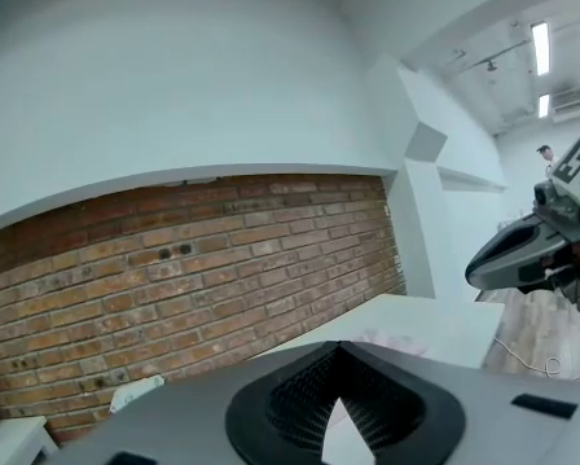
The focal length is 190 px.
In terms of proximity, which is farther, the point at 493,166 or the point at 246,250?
the point at 493,166

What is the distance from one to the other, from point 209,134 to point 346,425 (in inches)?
33.14

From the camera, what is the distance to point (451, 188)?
4.887ft

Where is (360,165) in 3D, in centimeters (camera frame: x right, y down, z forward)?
(31.8, -32.2, 84.5)

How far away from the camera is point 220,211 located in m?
0.723

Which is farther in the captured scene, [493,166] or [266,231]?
[493,166]

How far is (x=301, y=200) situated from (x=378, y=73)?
0.942 m

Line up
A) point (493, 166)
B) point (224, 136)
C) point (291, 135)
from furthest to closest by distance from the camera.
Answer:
point (493, 166) > point (291, 135) > point (224, 136)

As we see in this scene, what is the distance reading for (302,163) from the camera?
2.408 feet

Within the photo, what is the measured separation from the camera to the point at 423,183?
3.111 ft

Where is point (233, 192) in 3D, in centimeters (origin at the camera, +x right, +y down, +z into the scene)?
(-21.7, -15.3, 75.2)

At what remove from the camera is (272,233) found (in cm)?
78.0

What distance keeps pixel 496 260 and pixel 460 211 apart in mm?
2077

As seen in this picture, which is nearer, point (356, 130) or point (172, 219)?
point (172, 219)

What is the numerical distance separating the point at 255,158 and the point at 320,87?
55.5 cm

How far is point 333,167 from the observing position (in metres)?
0.816

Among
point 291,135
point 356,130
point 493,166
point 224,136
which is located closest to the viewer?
point 224,136

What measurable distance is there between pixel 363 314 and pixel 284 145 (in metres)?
0.749

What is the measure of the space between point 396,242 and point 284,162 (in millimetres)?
805

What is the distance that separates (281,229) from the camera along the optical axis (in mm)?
797

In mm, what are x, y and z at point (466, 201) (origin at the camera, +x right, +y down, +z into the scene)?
(1959, -407, 1623)

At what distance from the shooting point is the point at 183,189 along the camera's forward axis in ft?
2.252

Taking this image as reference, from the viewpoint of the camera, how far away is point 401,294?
0.987 m
